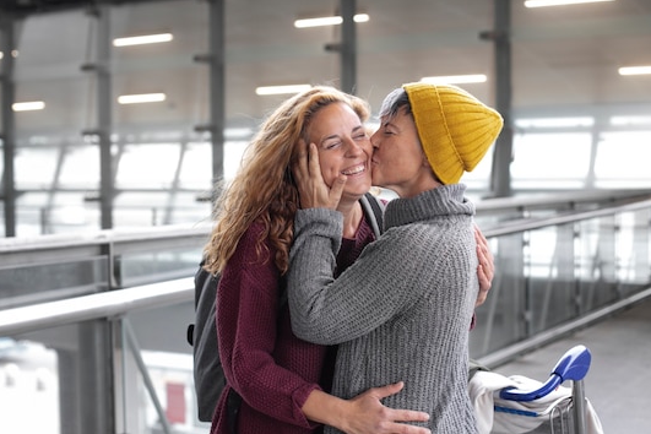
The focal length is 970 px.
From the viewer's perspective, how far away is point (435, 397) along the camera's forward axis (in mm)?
1573

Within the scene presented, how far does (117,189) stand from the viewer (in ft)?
41.8

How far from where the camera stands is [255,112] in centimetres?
1185

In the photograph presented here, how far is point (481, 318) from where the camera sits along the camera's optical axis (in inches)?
228

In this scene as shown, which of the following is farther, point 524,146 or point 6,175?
point 6,175

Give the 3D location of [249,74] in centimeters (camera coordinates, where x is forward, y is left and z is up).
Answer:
(1204, 94, 176)

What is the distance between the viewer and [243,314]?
1.57 meters

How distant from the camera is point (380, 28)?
449 inches

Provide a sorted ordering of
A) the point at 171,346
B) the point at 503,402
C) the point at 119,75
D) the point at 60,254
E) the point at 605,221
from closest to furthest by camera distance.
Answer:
the point at 503,402
the point at 171,346
the point at 60,254
the point at 605,221
the point at 119,75

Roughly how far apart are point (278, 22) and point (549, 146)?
12.1 ft

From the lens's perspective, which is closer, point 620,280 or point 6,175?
point 620,280

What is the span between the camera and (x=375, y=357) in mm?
1559

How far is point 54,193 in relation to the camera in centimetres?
1323

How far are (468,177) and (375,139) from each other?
916 centimetres

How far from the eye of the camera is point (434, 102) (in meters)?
1.58

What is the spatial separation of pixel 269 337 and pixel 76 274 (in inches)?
108

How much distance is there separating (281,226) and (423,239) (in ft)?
0.78

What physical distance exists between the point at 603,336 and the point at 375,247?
220 inches

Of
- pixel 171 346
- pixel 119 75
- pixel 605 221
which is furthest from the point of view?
pixel 119 75

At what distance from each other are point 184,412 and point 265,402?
2.66 m

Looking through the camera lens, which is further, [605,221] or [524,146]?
[524,146]

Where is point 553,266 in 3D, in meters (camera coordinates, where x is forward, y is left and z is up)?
(6.94, -1.64, -0.36)

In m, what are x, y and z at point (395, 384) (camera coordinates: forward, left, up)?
(1.55, -0.11, -0.27)
